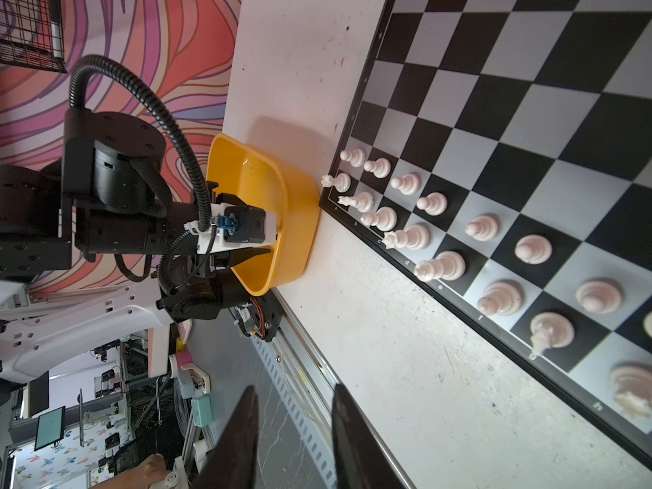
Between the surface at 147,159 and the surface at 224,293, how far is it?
25.7 cm
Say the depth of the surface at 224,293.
42.5 cm
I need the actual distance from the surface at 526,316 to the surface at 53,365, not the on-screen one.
50.7 cm
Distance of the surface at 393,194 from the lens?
24.9 cm
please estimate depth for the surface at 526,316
18.8 cm
